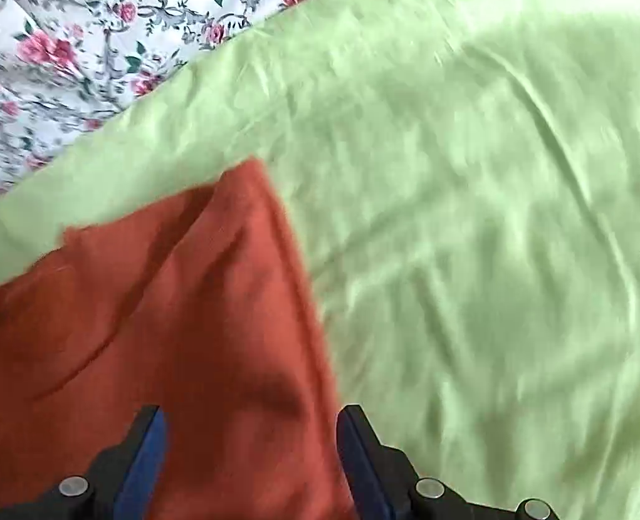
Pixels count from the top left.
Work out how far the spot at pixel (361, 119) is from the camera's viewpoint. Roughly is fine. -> That's 20 centimetres.
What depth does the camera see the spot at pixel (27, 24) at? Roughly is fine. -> Depth: 20 centimetres.
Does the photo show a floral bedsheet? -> yes
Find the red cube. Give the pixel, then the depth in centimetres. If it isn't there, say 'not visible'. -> not visible
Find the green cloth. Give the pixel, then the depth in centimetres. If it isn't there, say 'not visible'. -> (535, 213), 15 centimetres
